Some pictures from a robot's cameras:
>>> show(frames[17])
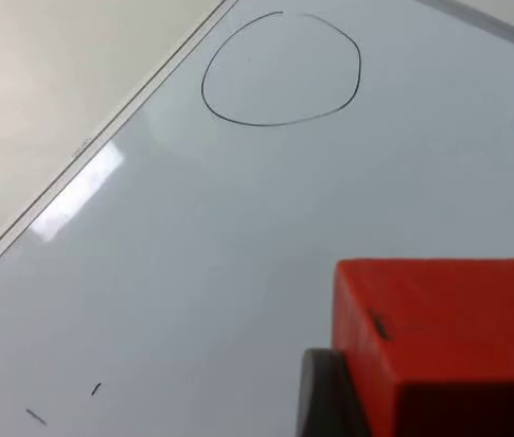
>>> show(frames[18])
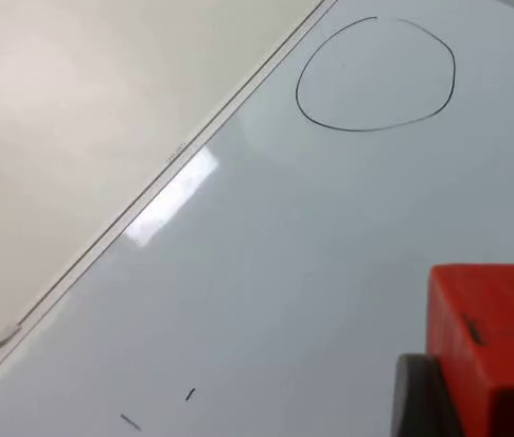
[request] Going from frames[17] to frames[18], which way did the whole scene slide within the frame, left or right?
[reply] Right
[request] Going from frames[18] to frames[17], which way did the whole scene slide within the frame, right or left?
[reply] Left
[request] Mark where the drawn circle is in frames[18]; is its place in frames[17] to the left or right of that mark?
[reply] Left
